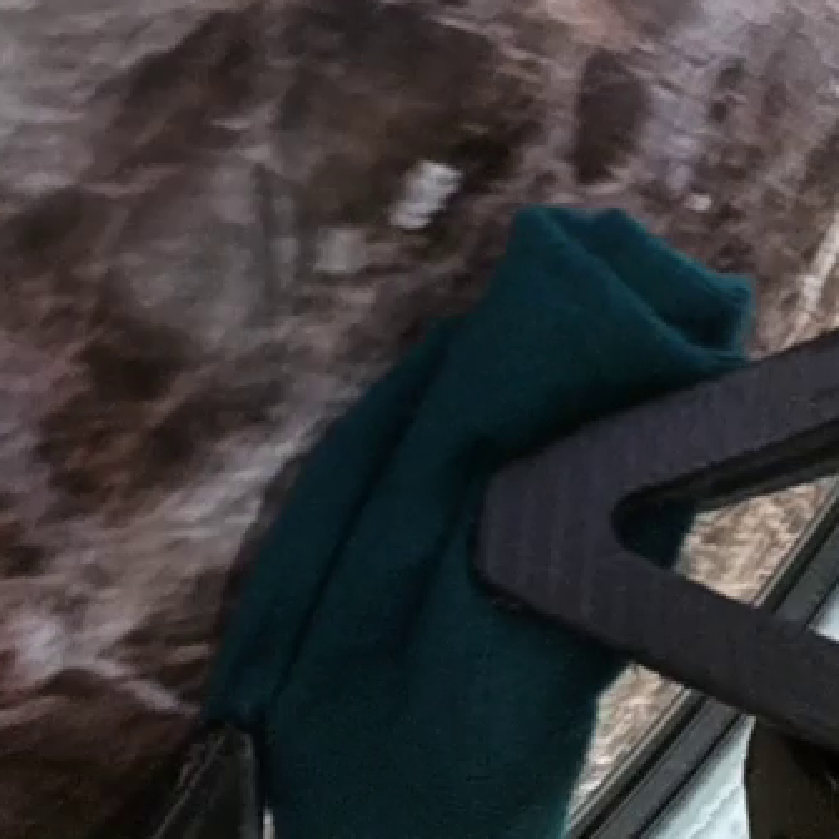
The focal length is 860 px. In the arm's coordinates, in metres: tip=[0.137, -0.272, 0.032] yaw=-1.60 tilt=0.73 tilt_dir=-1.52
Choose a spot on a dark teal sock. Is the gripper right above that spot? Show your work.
Dark teal sock: pixel (419, 715)
Going straight down, the gripper lands at: (503, 754)
Gap right in the picture ~ -0.006 m
Gap up in the picture ~ 0.005 m
Picture right, in the arm's axes = (cos(yaw), sin(yaw)) = (cos(-1.60), sin(-1.60)) = (-0.029, -1.000)
Picture up, in the arm's axes = (-sin(yaw), cos(yaw)) = (1.000, -0.029)
Move = gap right * picture right + gap up * picture up = -0.006 * (-0.029, -1.000) + 0.005 * (1.000, -0.029) = (0.005, 0.006) m
Target = tip + move = (0.137, -0.272) + (0.005, 0.006) = (0.142, -0.266) m
Distance to move = sqrt(0.005**2 + 0.006**2) = 0.008 m
Lined up (within 0.02 m)? 0.008 < 0.02, so yes
